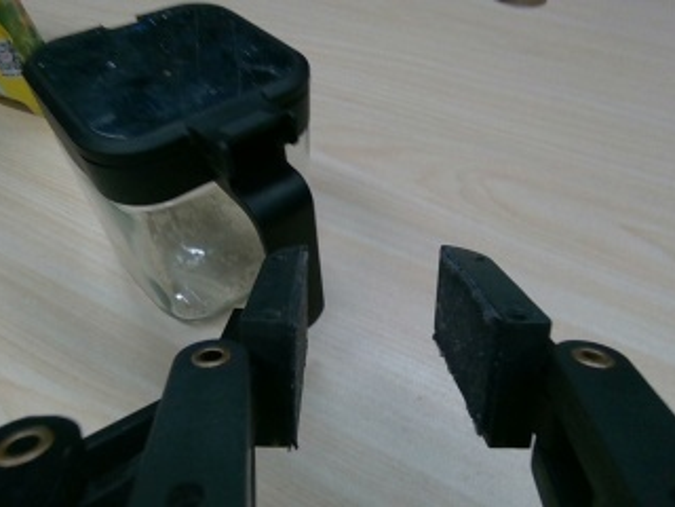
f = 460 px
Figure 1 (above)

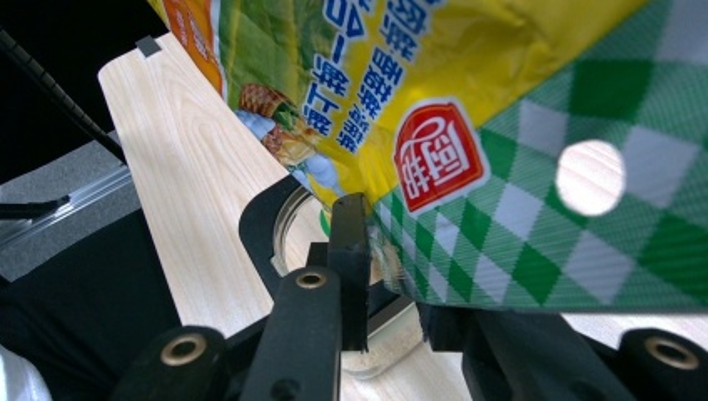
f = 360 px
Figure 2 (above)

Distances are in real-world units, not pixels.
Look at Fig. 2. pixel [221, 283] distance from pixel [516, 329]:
207 millimetres
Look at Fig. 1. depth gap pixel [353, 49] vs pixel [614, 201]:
97 millimetres
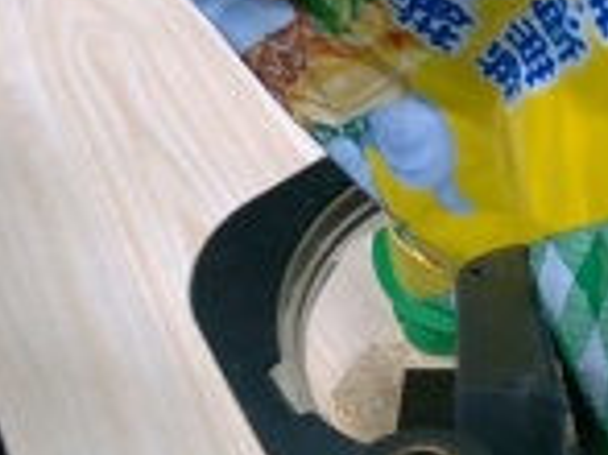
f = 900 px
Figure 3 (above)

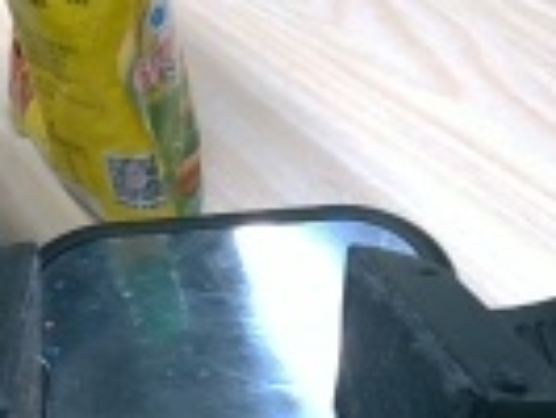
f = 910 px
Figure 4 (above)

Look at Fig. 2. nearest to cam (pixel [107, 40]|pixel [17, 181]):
pixel [107, 40]
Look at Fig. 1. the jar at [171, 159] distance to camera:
122 millimetres
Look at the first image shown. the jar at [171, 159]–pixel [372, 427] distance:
109 millimetres
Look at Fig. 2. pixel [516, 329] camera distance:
61 millimetres
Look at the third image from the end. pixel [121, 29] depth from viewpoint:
1027 millimetres
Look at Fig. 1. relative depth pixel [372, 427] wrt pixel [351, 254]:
-50 millimetres
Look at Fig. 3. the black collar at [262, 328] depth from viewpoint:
140 millimetres
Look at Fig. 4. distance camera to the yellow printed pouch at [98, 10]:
198 millimetres
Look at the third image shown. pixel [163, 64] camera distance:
325 millimetres
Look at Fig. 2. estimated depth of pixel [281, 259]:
143 millimetres
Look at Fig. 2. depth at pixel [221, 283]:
232 millimetres
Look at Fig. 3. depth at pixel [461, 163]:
104 millimetres
